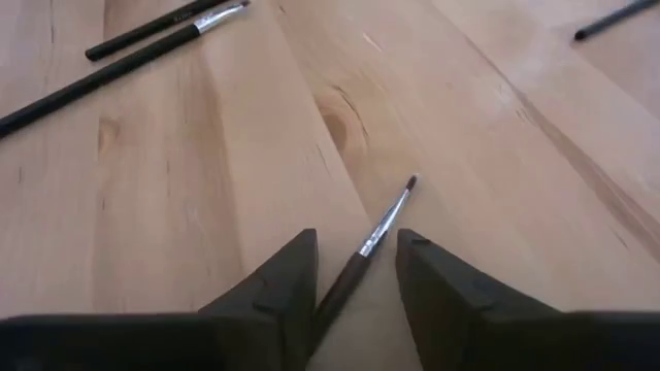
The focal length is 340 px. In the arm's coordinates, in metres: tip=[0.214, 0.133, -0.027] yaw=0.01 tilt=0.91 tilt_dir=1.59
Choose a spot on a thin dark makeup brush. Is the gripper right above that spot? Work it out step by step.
Thin dark makeup brush: pixel (368, 247)
Spot straight below the gripper: (359, 244)
Offset right in the image ≈ 0.002 m
Offset up in the image ≈ -0.003 m
Image right, in the arm's axes = (cos(yaw), sin(yaw)) = (cos(0.01), sin(0.01)) = (1.000, 0.010)
Image up, in the arm's axes = (-sin(yaw), cos(yaw)) = (-0.010, 1.000)
Move = offset right × image right + offset up × image up = 0.002 × (1.000, 0.010) + (-0.003) × (-0.010, 1.000) = (0.002, -0.003) m
Goal = tip + move = (0.214, 0.133) + (0.002, -0.003) = (0.216, 0.130) m
Length of the move = √(0.002² + (-0.003)²) = 0.004 m
Lined up (within 0.02 m)? 0.004 < 0.02, so yes
